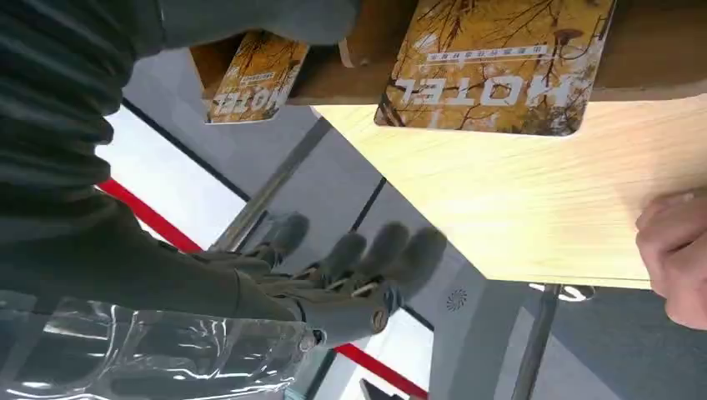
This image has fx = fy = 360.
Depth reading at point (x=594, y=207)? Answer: That's 29 centimeters.
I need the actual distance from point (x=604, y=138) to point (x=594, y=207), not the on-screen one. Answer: Straight line: 8 centimeters.
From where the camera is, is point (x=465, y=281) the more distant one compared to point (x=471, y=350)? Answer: yep
